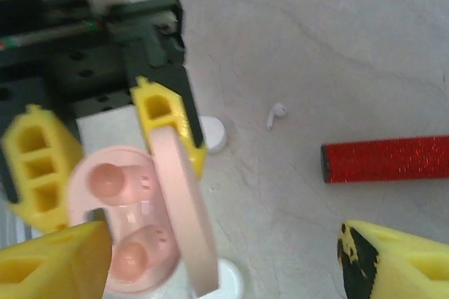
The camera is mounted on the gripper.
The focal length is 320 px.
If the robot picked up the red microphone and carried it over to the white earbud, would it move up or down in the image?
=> up
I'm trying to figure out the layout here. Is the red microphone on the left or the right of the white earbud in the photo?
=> right
